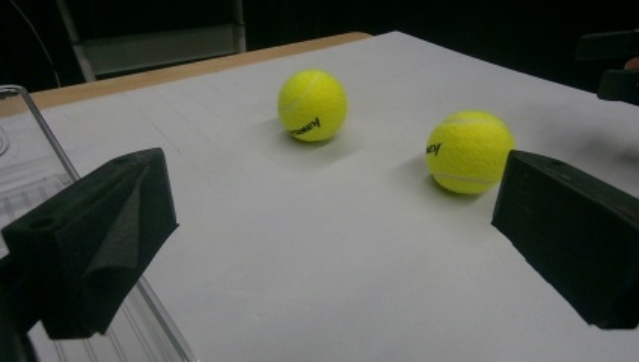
What's the depth to the surface at (x=354, y=187)?
10.9 in.
Find the depth of the surface at (x=467, y=160).
9.5 in.
I need the depth offset of the surface at (x=168, y=21) relative to the surface at (x=98, y=154), please.
48.4 in.
At what distance from the camera does the surface at (x=630, y=184) appear?
12.1 in.
How far is it from the surface at (x=98, y=154) over to the surface at (x=630, y=184)?
19.2 in.
Figure out whether the surface at (x=146, y=240) or the surface at (x=130, y=136) is nearer the camera.
The surface at (x=146, y=240).
Quick check: how far is the surface at (x=146, y=240) from the surface at (x=467, y=160)?
8.9 in.
